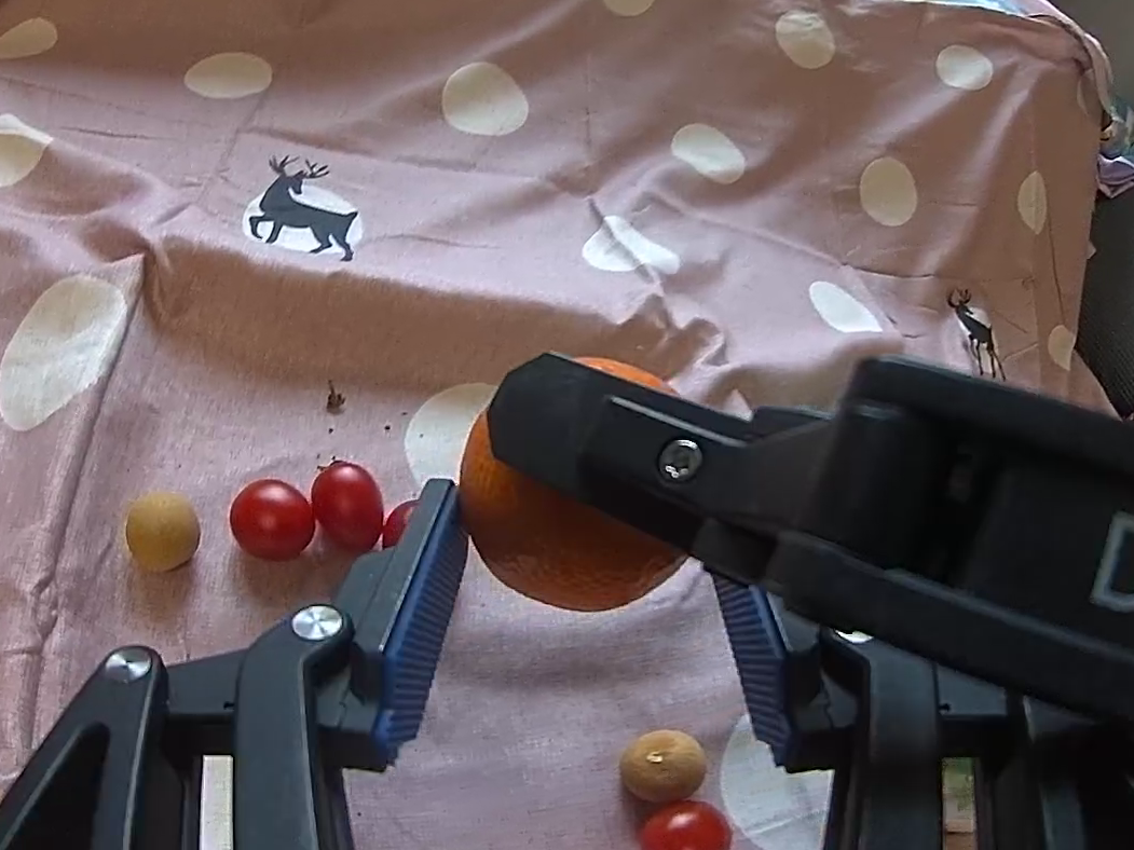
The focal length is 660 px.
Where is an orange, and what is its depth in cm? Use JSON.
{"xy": [542, 544], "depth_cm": 9.9}
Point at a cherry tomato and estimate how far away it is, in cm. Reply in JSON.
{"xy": [272, 520], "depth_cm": 18.8}
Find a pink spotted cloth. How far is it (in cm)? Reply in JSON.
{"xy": [332, 23], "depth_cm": 45.7}
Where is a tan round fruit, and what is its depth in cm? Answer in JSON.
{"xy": [661, 768], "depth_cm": 17.1}
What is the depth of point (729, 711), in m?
0.20
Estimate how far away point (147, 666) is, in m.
0.06
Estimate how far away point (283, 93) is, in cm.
41.2
